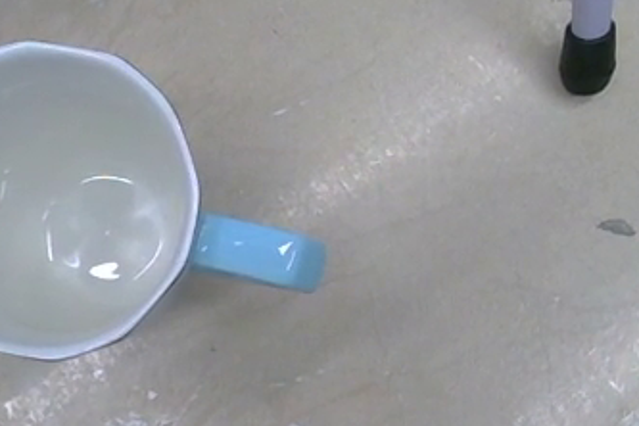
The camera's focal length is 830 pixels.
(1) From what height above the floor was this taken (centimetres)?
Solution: 32.3 centimeters
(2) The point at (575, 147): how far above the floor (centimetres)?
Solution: 0.0 centimeters
